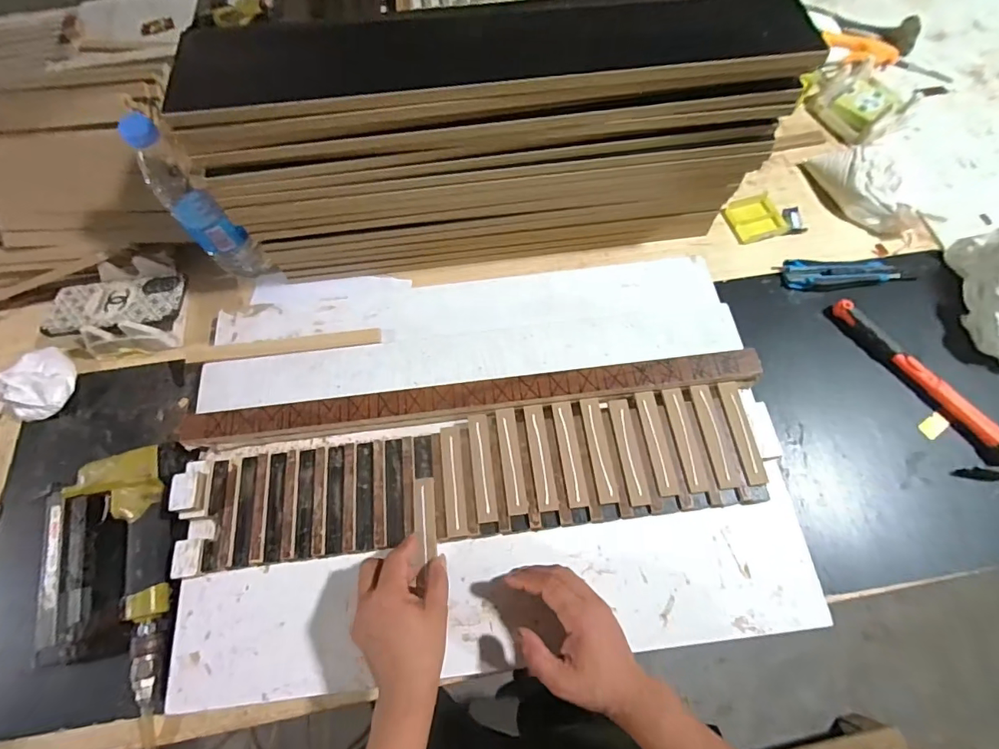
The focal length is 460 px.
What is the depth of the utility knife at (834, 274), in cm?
59.1
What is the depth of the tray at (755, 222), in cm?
64.4
